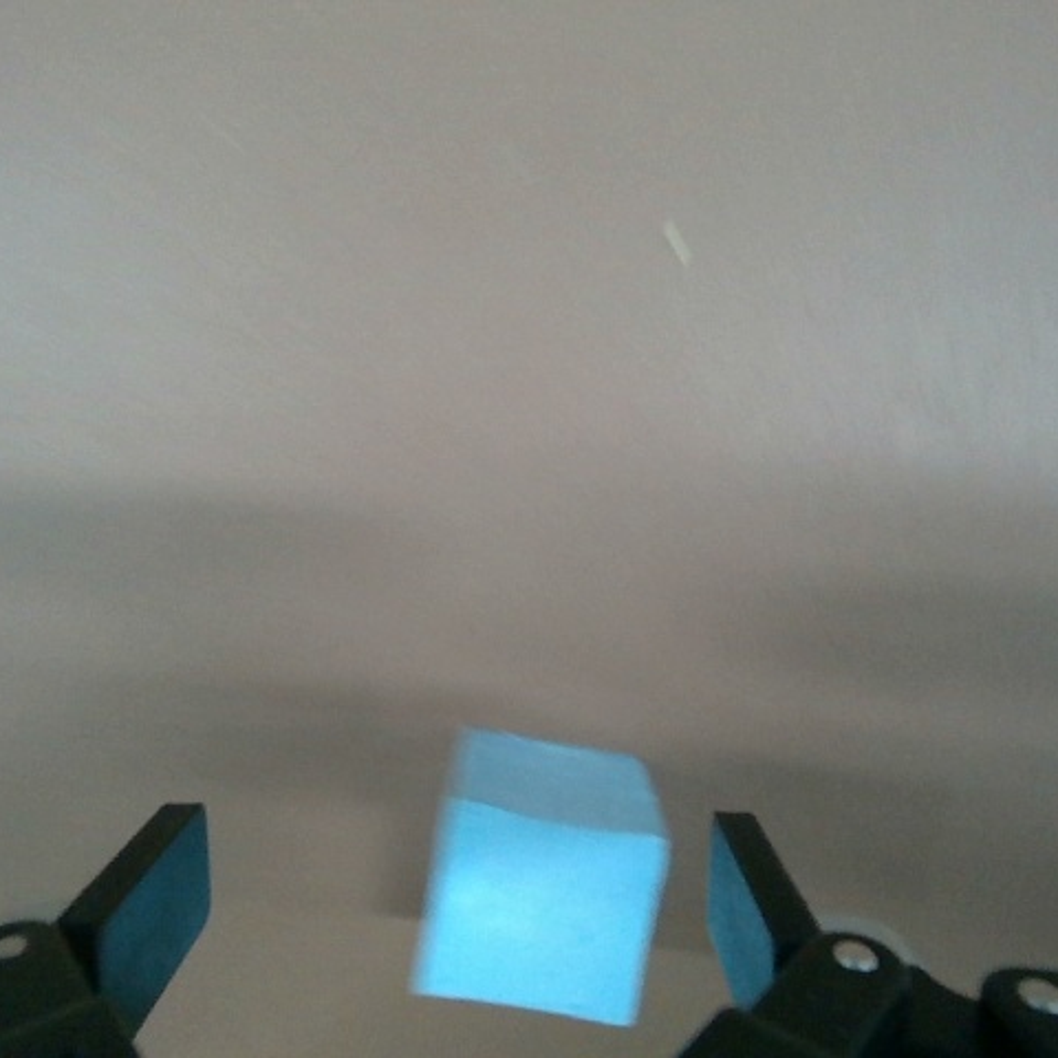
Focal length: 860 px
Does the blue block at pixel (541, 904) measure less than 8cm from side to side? yes
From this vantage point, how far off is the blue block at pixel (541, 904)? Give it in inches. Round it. 8in from the camera.
